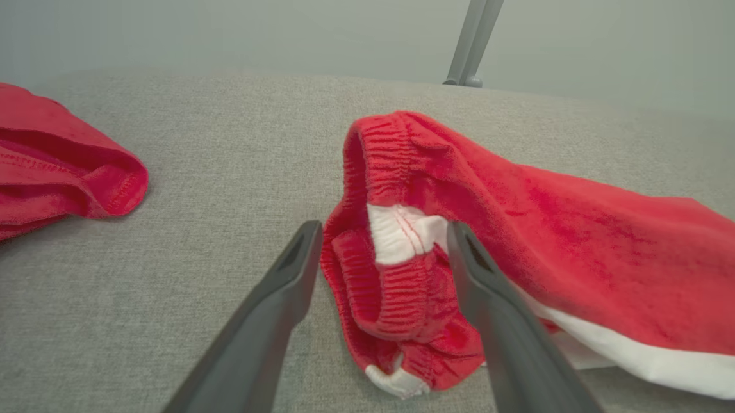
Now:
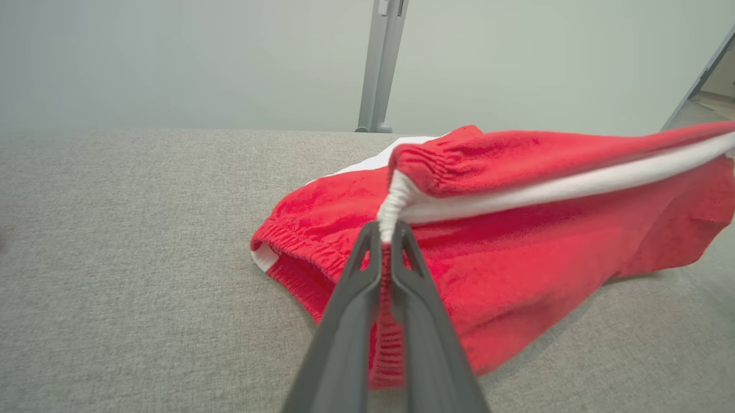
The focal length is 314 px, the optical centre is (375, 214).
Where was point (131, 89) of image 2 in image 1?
[224, 26]
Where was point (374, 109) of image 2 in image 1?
[467, 59]
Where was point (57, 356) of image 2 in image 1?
[232, 306]
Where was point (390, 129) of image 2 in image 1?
[481, 83]
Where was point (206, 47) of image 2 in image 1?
out of view
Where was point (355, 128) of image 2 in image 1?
[445, 79]
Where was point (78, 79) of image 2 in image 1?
[175, 12]
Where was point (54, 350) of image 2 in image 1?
[228, 300]
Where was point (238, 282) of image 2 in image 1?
hidden
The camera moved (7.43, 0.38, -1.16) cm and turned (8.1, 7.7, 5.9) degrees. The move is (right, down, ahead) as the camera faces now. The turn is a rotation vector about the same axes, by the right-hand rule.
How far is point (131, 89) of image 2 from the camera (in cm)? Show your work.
In image 1: (224, 26)
Lens distortion: too large to triangulate
Depth by eye ~ 54.6 cm
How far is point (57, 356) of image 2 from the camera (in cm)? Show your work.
In image 1: (232, 306)
Lens distortion: too large to triangulate
Depth by eye ~ 14.8 cm
